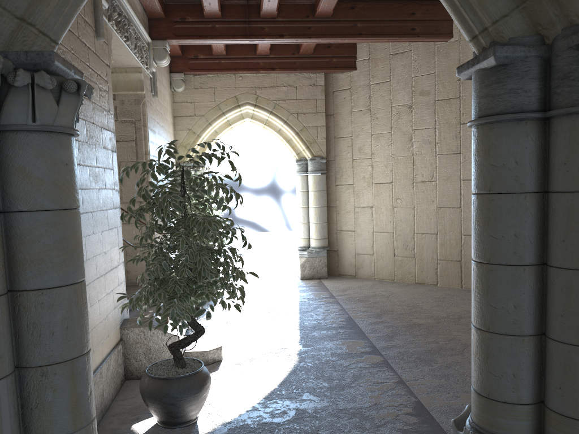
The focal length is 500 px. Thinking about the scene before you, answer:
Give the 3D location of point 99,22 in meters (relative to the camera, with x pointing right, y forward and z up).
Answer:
(-1.24, 3.27, 1.42)

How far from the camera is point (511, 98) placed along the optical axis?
5.11ft

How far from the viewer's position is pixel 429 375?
349 cm

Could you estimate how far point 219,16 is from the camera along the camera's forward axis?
5261 mm

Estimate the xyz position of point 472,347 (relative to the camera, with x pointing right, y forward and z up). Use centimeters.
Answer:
(65, 178, -38)

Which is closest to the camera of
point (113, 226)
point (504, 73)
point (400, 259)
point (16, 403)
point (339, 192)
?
point (16, 403)

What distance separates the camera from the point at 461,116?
6114 mm

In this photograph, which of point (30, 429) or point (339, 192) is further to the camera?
point (339, 192)

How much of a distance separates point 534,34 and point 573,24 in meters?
0.11

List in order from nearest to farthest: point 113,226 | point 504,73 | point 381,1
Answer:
point 504,73
point 113,226
point 381,1

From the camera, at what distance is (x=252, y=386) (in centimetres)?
340

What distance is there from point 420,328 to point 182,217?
2699 millimetres

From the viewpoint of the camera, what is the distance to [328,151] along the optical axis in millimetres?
7405

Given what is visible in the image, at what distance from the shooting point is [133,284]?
509cm

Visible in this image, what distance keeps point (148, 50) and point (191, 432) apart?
391cm

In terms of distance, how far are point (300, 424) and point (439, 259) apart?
4184mm

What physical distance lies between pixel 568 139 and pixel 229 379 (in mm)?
2732

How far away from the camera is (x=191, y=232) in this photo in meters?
2.67

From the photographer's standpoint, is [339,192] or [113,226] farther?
[339,192]

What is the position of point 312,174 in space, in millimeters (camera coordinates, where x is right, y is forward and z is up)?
(329, 7185, 939)

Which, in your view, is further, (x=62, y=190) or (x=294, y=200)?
(x=294, y=200)

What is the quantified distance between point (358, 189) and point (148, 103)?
3.25 metres

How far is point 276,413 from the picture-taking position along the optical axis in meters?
2.98
